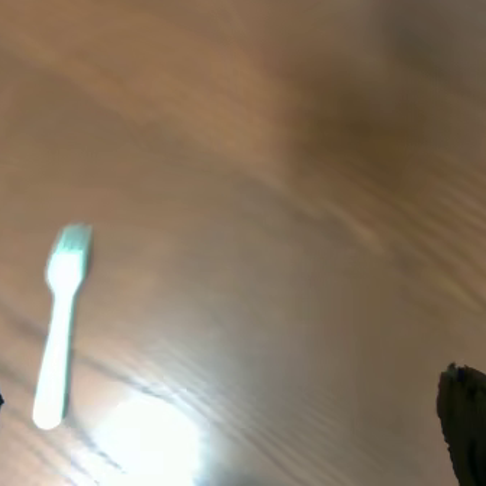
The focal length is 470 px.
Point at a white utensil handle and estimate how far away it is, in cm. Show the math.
Location: (54, 369)
Endpoints: (46, 428), (65, 297)
Size in the image = √((65 - 46)² + (428 - 297)²) = 132 px
Real size ≈ 10.2 cm
Depth = focal length × real size / size in the image = 470 × 10.2 / 132 = 36.3 cm
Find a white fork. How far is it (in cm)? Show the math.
Location: (67, 263)
Endpoints: (42, 428), (72, 224)
Size in the image = √((72 - 42)² + (428 - 224)²) = 206 px
Real size ≈ 16.2 cm
Depth = focal length × real size / size in the image = 470 × 16.2 / 206 = 37.0 cm
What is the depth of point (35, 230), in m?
0.384
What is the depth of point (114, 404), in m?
0.365
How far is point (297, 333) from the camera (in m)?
0.359
